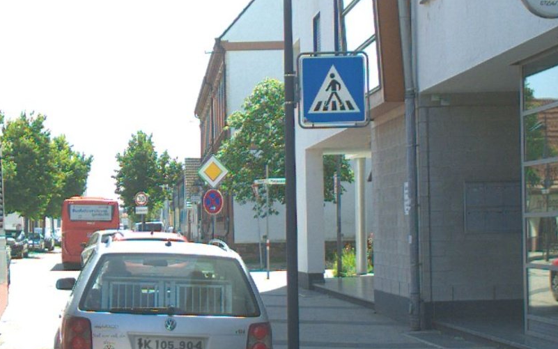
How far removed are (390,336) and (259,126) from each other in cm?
2872

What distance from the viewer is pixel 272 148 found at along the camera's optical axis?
137ft

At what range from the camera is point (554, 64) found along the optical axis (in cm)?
1374

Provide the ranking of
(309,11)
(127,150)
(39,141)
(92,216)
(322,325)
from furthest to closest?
(39,141)
(127,150)
(92,216)
(309,11)
(322,325)

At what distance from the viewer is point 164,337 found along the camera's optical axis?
313 inches

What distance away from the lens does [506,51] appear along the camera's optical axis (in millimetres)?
12578

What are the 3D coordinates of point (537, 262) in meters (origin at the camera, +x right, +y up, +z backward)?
(2.91, -0.96, -13.10)

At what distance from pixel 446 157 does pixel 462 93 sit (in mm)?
880

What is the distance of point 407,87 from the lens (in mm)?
16301

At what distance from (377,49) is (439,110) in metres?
1.23

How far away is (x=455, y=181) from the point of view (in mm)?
16164

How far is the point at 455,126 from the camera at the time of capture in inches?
638

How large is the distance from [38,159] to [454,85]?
59.8 meters

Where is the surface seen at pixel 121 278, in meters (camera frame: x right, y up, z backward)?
(-1.16, -0.74, -8.26)

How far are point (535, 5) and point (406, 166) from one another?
7.17 m

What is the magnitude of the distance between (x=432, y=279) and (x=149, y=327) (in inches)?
344

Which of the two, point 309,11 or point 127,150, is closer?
point 309,11

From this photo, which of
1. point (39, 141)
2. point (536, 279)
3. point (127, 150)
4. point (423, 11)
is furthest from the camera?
point (39, 141)

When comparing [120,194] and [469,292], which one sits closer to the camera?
[469,292]

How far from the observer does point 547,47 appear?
12281 millimetres

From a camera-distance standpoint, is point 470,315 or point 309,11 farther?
point 309,11

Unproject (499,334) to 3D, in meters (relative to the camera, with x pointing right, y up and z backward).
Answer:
(2.55, -1.78, -13.36)

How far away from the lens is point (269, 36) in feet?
166
